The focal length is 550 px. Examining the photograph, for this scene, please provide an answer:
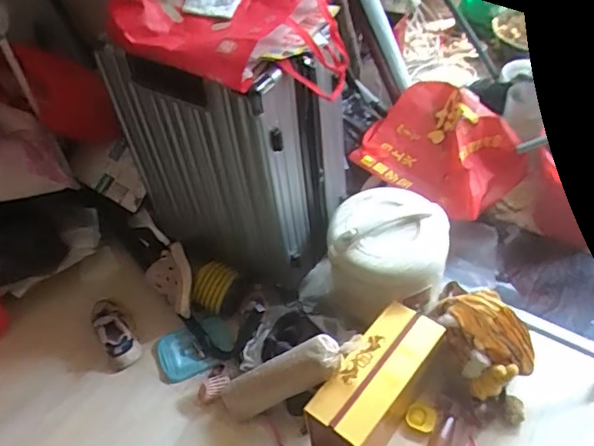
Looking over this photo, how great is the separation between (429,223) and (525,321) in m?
0.34

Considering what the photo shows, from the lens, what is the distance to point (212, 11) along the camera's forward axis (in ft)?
3.19

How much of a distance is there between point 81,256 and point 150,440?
585mm

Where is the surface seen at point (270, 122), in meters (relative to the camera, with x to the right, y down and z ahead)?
(-0.045, -0.172, 0.939)

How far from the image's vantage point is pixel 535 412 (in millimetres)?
1149

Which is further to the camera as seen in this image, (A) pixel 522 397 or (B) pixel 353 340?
(A) pixel 522 397

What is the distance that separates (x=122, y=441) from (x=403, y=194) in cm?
81.4

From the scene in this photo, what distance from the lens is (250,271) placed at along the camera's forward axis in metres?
1.30

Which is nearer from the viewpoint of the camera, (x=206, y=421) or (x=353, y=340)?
(x=353, y=340)

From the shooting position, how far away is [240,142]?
107.4cm

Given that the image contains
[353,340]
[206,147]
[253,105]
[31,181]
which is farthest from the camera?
[31,181]

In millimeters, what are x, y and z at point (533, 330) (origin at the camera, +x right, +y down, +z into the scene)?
(542, 245, 1256)

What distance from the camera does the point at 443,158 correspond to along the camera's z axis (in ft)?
4.85

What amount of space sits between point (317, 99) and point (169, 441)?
773 mm

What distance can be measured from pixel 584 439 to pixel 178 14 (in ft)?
3.80

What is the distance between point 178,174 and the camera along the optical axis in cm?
130.9

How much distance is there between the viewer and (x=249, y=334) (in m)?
1.24

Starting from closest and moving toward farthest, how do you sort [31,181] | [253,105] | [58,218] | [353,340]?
[253,105]
[353,340]
[31,181]
[58,218]

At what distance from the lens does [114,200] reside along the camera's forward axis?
1.47m

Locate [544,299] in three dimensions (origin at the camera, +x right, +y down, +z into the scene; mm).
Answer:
(600, 185, 1330)

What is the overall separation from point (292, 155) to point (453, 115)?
613 mm

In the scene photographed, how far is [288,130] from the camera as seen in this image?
3.236 feet

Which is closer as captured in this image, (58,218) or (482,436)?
(482,436)
